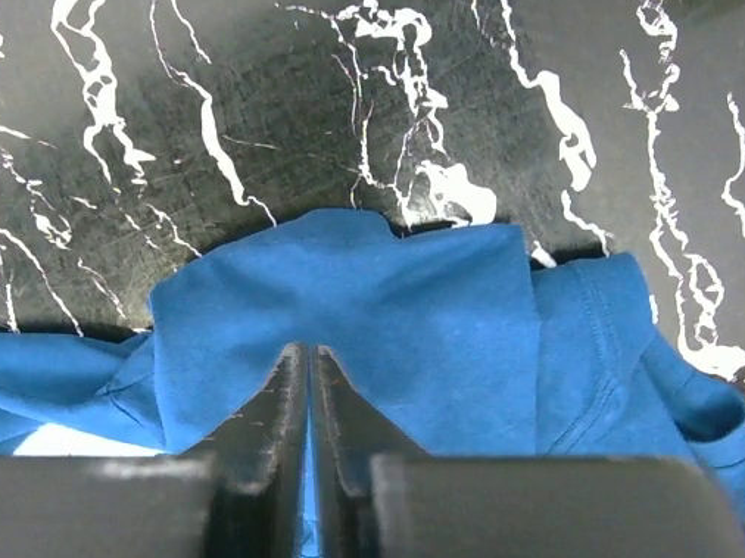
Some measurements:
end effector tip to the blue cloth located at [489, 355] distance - 10.8 centimetres.
